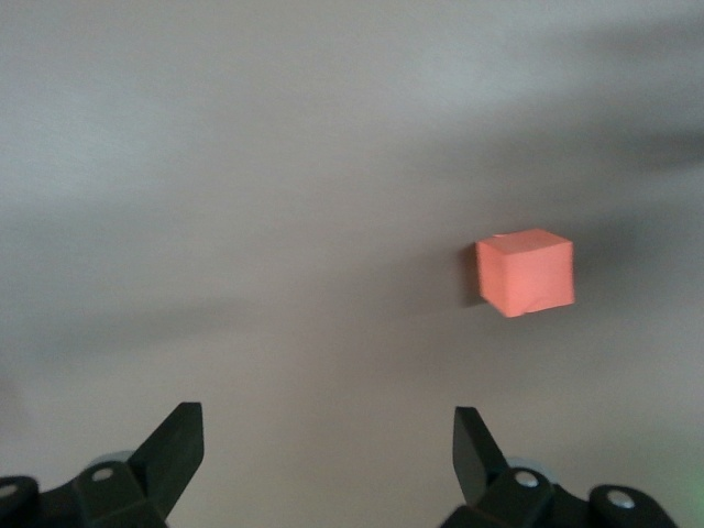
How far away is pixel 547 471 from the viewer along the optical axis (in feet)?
1.647

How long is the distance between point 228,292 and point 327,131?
0.173 meters

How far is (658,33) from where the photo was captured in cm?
38.0

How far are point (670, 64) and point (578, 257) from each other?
193mm

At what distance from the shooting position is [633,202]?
42.2cm

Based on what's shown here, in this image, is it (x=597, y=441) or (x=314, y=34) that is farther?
(x=597, y=441)

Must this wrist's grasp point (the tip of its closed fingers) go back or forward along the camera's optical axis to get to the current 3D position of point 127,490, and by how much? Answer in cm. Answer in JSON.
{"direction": "back", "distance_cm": 6.7}

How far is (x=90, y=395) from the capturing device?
0.413m

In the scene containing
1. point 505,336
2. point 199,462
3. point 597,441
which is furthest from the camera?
point 597,441

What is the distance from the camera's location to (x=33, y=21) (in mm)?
325

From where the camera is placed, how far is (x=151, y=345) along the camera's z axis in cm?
40.6

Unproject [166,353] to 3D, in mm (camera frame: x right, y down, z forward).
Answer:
(-182, 82, 410)

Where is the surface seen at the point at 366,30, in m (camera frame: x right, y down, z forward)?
(0.009, -0.199, 0.353)

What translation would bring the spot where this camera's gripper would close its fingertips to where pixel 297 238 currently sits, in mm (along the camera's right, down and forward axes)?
(-43, -90, 230)

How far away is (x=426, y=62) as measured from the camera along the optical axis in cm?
36.5

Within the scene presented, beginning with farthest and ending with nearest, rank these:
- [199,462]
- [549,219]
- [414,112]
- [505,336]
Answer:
[505,336], [549,219], [414,112], [199,462]

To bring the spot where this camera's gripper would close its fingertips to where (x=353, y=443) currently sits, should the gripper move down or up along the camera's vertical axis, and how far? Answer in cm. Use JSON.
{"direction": "down", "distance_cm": 12.8}

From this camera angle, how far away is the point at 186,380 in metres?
0.419

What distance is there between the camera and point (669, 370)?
0.484m

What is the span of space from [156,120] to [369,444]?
1.249ft

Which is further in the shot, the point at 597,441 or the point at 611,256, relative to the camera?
the point at 597,441

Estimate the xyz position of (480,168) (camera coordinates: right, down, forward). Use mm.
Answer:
(116, -93, 395)

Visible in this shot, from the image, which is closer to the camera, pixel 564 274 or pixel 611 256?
pixel 564 274

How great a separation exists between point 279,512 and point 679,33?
0.621 m

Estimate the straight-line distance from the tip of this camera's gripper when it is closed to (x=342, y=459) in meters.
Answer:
0.335

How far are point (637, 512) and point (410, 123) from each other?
0.338 metres

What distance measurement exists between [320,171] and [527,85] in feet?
0.658
